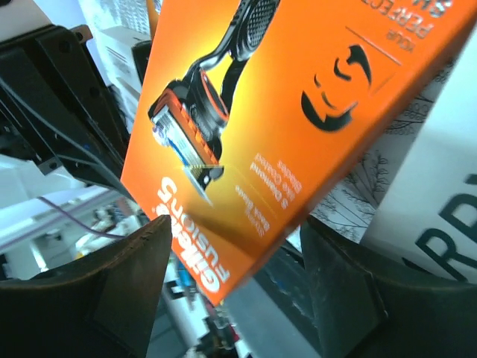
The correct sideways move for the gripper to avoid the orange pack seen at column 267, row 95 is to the left.
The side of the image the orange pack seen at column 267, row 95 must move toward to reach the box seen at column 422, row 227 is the right.
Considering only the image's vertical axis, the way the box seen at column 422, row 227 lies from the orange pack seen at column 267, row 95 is down.
